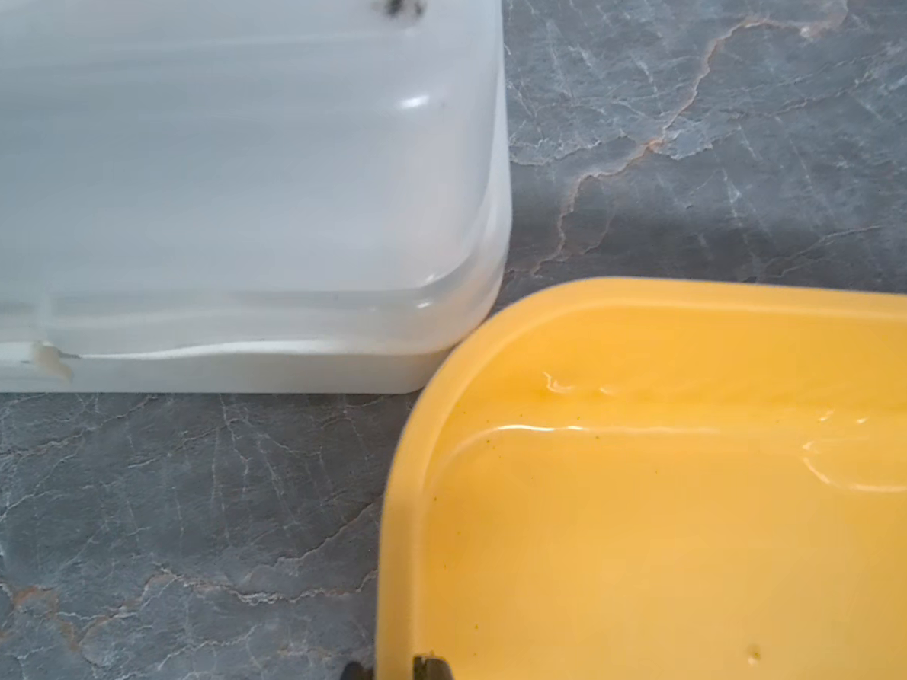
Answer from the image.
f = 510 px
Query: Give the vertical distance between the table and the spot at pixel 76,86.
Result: about 13.1 centimetres
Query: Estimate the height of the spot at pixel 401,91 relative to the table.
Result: about 13.1 centimetres
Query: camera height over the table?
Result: about 19.2 centimetres
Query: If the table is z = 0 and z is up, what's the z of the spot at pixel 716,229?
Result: about 0.0 centimetres
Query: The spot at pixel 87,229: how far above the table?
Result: about 10.6 centimetres
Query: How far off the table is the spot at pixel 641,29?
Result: about 0.0 centimetres
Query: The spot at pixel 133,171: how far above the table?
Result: about 11.9 centimetres
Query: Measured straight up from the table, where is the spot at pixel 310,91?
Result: about 13.2 centimetres
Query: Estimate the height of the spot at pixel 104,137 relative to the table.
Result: about 12.4 centimetres
